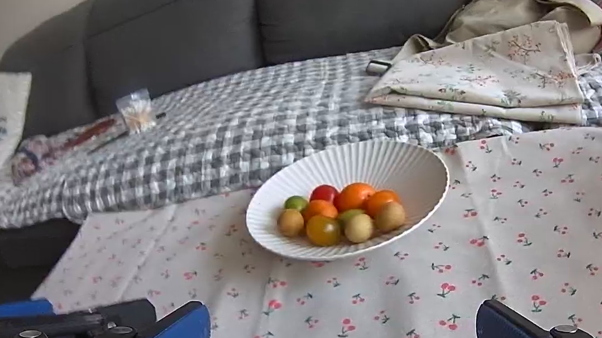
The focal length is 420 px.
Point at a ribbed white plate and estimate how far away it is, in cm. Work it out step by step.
Location: (410, 169)
Opposite edges: (252, 235), (444, 164)
Apparent span = √((444 − 252)² + (235 − 164)²) = 205 px
Real span ≈ 21.2 cm
Depth = focal length × real span / apparent span = 420 × 21.2 / 205 = 43.4 cm
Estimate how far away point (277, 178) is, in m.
0.495
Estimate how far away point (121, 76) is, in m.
1.073
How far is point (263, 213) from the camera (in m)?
0.446
